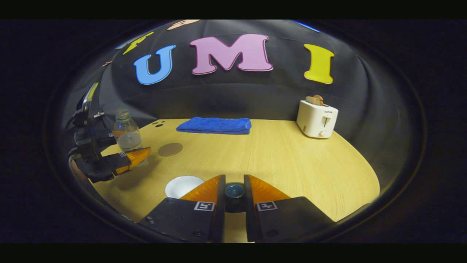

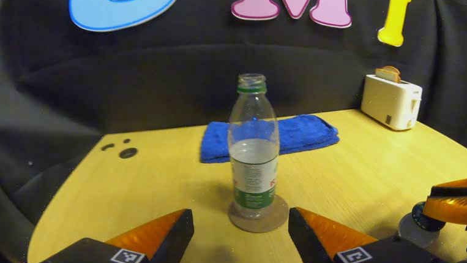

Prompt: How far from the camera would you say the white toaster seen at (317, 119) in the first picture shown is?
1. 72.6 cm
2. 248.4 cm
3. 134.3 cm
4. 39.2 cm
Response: 4.

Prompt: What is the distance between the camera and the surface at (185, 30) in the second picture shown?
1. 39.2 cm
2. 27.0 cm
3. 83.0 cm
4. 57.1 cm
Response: 1.

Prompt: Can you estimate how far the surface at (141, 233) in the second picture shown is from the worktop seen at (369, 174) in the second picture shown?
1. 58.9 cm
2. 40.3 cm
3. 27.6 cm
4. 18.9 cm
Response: 2.

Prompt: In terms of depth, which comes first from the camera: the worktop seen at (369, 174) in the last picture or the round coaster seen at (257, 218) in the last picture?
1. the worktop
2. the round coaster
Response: 2.

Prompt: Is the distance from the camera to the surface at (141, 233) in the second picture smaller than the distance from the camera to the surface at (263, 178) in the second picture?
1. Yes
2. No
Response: 1.

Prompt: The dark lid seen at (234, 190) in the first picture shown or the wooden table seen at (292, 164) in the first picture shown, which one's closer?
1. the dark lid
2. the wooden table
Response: 1.

